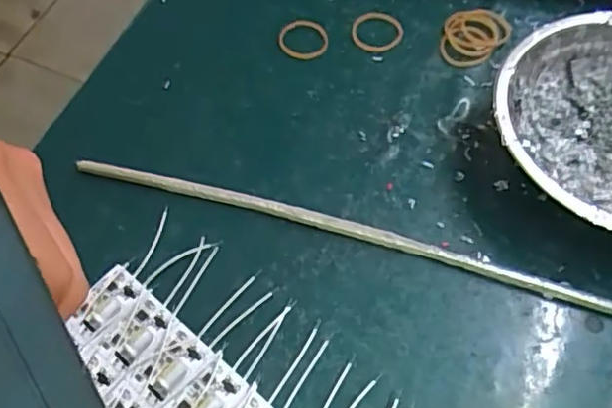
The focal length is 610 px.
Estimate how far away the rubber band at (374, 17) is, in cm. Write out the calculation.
Edges: (350, 31), (404, 31)
Actual size ~ 3.2 cm
Size in the image = 404 - 350 = 54 px
Depth = focal length * actual size / size in the image = 610 * 3.2 / 54 = 36.1 cm
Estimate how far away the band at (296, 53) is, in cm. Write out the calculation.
Edges: (277, 39), (328, 39)
Actual size ~ 3.1 cm
Size in the image = 328 - 277 = 51 px
Depth = focal length * actual size / size in the image = 610 * 3.1 / 51 = 37.1 cm
